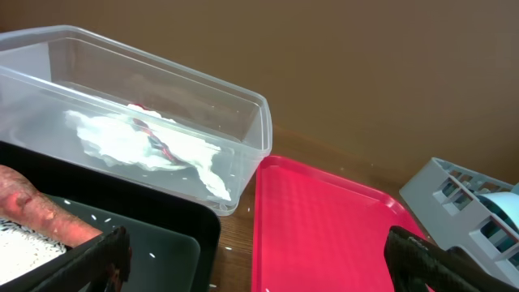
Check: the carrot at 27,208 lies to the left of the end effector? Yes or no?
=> yes
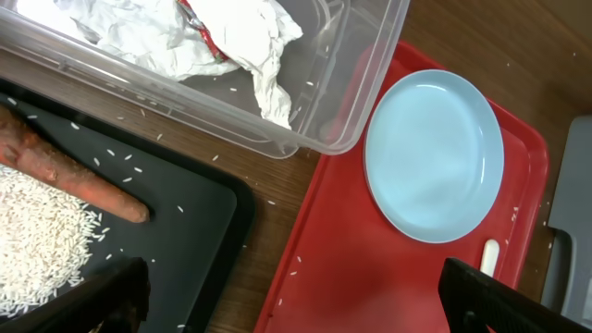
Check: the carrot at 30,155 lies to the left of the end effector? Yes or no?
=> yes
